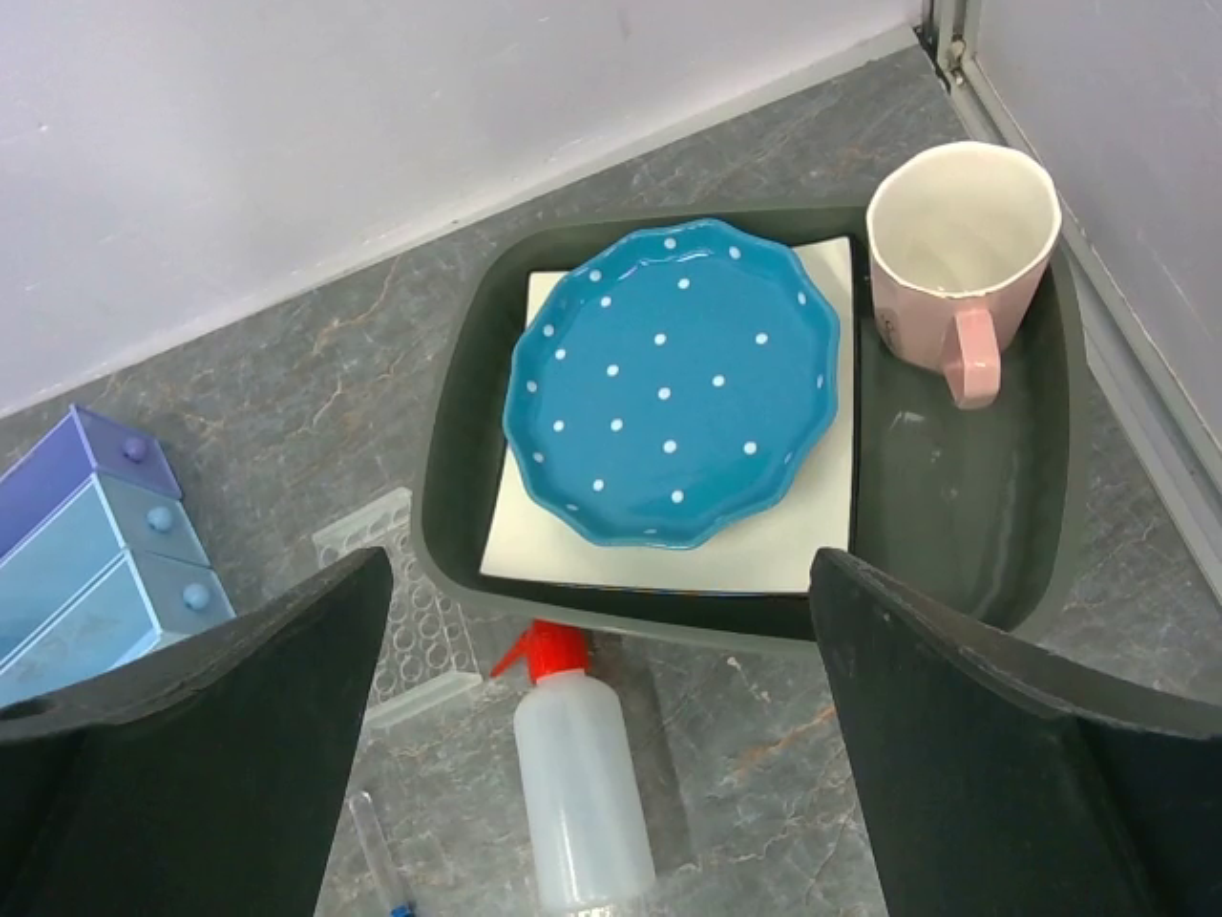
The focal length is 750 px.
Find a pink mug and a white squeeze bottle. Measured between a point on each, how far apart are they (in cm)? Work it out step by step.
Pink mug: pixel (961, 249), depth ≈ 37.9 cm
White squeeze bottle: pixel (583, 784), depth ≈ 37.1 cm
Difference across the image ≈ 33.1 cm
Depth difference = 37.9 − 37.1 = 0.8 cm
Distance = √(difference across the image² + depth difference²) = √(33.1² + 0.8²) = 33.1 cm
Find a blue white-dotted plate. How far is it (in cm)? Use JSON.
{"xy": [673, 383], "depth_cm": 43.0}
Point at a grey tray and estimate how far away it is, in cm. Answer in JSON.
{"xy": [449, 516], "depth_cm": 46.0}
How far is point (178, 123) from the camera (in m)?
0.498
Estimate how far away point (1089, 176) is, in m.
0.431
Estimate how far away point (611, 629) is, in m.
0.382
